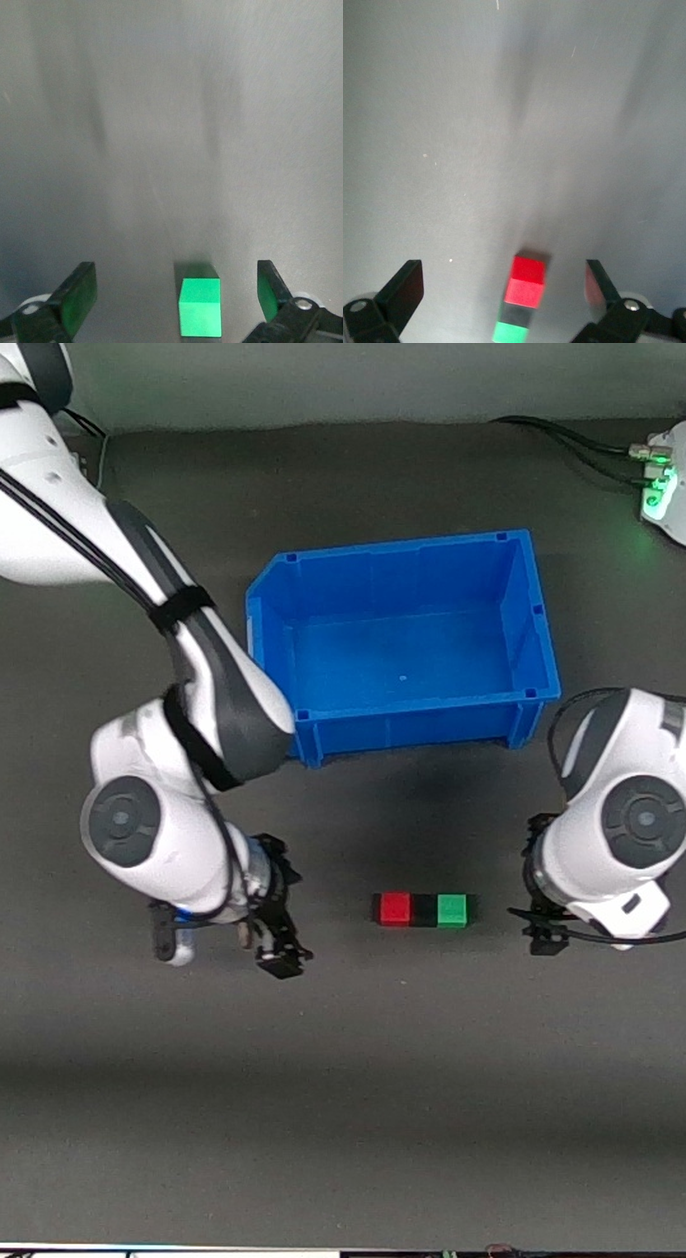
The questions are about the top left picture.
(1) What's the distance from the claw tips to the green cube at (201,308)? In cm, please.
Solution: The green cube at (201,308) sits 8.0 cm from the gripper's fingertips.
